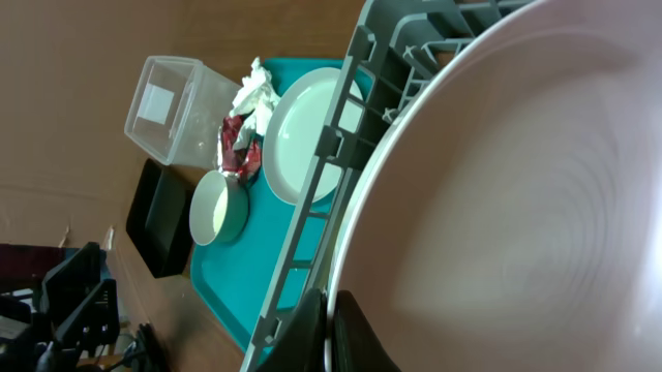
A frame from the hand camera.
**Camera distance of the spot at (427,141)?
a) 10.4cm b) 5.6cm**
a) 10.4cm

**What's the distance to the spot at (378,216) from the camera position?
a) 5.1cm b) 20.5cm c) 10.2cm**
c) 10.2cm

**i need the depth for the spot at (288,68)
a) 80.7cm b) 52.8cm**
b) 52.8cm

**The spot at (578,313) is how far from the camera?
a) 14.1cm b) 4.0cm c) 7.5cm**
a) 14.1cm

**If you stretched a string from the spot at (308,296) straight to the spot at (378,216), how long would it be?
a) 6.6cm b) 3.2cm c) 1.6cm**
b) 3.2cm

